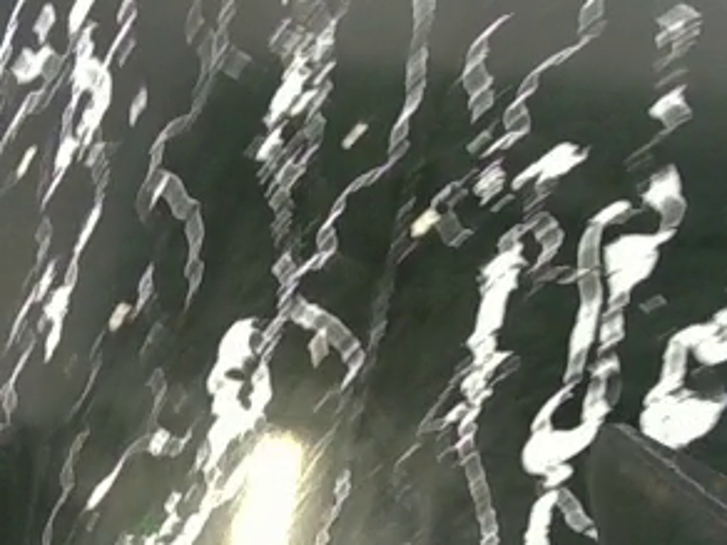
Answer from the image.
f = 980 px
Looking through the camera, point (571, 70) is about 393 mm away.
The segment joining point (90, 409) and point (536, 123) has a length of 219 mm.
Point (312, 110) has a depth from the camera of 415 mm.
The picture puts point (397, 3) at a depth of 417 mm.
